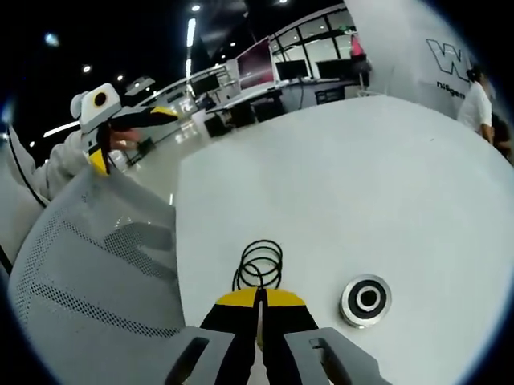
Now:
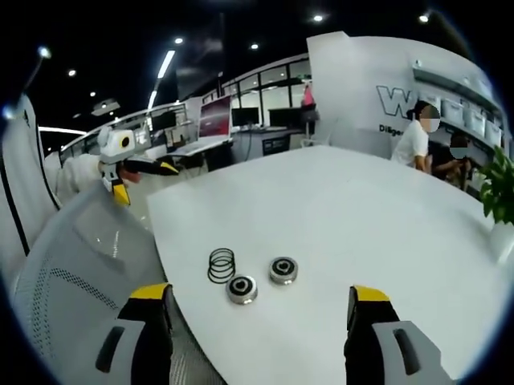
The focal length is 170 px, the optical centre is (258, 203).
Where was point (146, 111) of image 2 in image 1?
[185, 79]
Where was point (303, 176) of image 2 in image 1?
[375, 127]
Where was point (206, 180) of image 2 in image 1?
[252, 133]
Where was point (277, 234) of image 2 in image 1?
[355, 217]
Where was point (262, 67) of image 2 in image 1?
[298, 21]
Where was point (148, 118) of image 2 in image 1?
[188, 85]
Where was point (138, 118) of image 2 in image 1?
[178, 87]
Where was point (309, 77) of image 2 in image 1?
[353, 28]
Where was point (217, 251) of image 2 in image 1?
[255, 245]
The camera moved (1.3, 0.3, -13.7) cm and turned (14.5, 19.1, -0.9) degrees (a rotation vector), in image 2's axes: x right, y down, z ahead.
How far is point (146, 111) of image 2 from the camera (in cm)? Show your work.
Same point in image 1: (185, 79)
Lens distortion: too large to triangulate
Depth ≈ 353.5 cm
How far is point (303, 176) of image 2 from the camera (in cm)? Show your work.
Same point in image 1: (375, 127)
Lens distortion: too large to triangulate
Depth ≈ 58.3 cm
